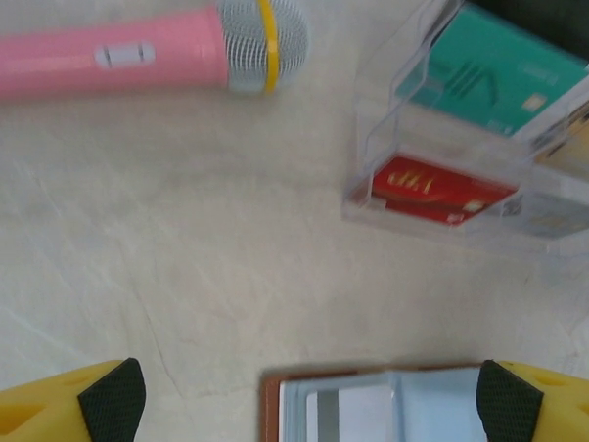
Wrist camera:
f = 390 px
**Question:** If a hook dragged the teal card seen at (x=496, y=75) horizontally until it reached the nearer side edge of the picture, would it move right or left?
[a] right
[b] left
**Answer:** a

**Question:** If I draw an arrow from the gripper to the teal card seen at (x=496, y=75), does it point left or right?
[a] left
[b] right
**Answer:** b

